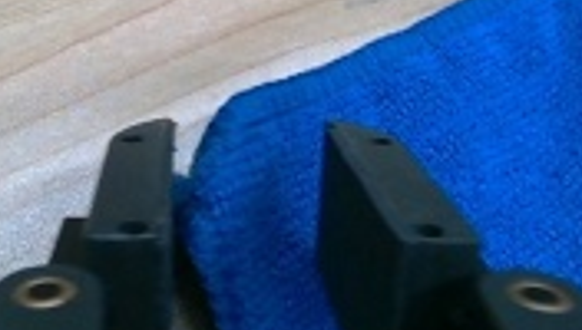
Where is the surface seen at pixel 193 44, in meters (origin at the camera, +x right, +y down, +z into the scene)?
(-0.019, -0.023, 0.133)

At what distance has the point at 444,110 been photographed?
0.126 m

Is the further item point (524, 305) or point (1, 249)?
point (1, 249)

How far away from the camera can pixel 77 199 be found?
111 mm

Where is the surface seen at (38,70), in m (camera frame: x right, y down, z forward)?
(-0.044, -0.017, 0.121)

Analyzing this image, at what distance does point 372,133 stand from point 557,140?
44mm

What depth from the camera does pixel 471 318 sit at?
0.240 feet

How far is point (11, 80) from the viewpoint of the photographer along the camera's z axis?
0.387 feet

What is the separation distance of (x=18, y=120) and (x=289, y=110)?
4.5cm

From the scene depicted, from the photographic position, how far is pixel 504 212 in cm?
11.3

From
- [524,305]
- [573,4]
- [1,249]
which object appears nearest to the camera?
[524,305]

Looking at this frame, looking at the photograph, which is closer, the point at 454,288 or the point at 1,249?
the point at 454,288

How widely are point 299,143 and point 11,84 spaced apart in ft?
0.165

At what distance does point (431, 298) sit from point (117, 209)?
34 millimetres

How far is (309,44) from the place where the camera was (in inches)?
5.55

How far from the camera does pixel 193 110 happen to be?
122 millimetres

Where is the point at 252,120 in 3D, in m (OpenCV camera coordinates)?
(-0.006, -0.007, 0.110)

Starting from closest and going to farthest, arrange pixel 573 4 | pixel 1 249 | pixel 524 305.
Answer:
pixel 524 305
pixel 1 249
pixel 573 4

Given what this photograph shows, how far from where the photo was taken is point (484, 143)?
12.3 cm

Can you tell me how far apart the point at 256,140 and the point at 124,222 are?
37 millimetres

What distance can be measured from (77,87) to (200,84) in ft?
0.072

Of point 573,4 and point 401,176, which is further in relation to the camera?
point 573,4

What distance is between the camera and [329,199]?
0.318 ft
